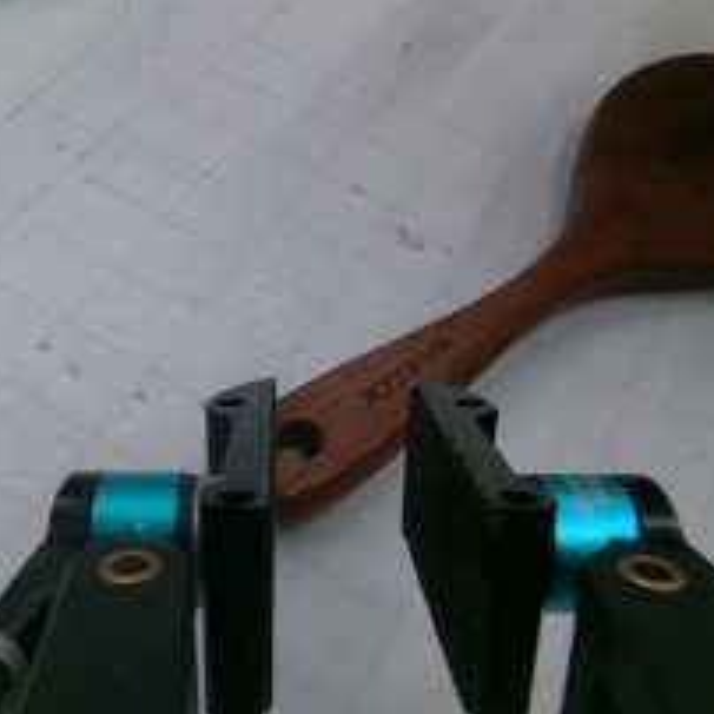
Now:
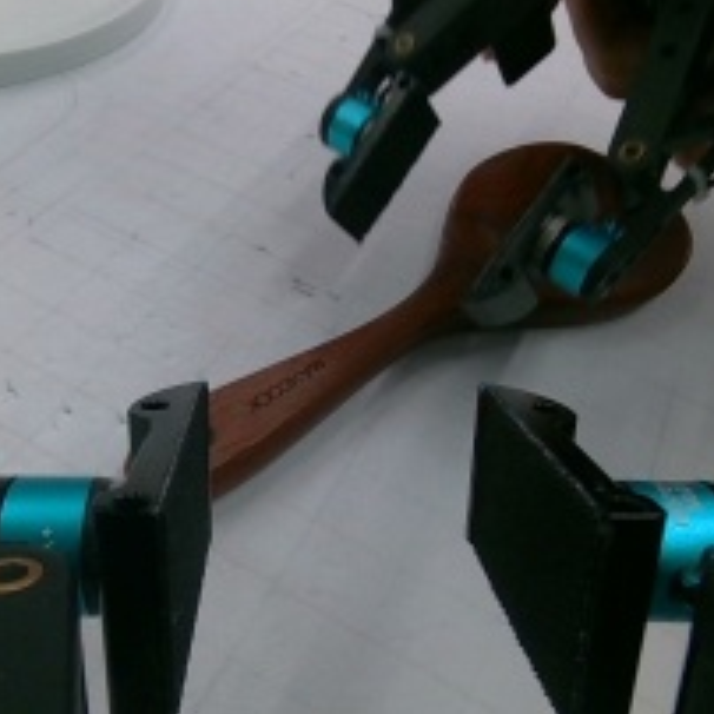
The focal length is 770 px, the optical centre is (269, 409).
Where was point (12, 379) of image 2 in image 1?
[74, 358]
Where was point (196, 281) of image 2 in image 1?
[283, 230]
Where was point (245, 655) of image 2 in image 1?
[367, 709]
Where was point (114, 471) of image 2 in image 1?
[200, 469]
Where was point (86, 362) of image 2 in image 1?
[160, 334]
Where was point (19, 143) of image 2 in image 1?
[66, 56]
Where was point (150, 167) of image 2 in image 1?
[221, 87]
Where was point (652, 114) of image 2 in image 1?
moved
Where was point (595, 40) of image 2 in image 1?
out of view
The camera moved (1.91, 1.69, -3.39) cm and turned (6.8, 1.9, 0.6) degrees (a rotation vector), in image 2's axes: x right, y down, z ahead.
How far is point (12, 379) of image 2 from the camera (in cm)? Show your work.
In image 1: (74, 358)
Lens distortion: small
Corrected for the turn = (74, 358) rotated by (-6.8, -1.9, -0.6) degrees = (47, 452)
Parallax in y = 452 - 379 = 73 px
Pixels from centre = 452 - 409 = 43 px
Depth = (focal length * move down - pixels from centre * move ahead) / parallax = (770 * 1.69 - 43 * (-3.39)) / 73 = (1301.3 - (-145.77)) / 73 = 1447.07 / 73 = 19.8 cm
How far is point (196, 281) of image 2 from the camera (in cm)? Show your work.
In image 1: (283, 230)
Lens distortion: small
Corrected for the turn = (283, 230) rotated by (-6.8, -1.9, -0.6) degrees = (256, 324)
Parallax in x = 256 - 196 = 60 px
Pixels from centre = 256 - 269 = -13 px
Depth = (focal length * move right - pixels from centre * move ahead) / parallax = (770 * 1.91 - (-13) * (-3.39)) / 60 = (1470.7 - 44.07) / 60 = 1426.63 / 60 = 23.8 cm
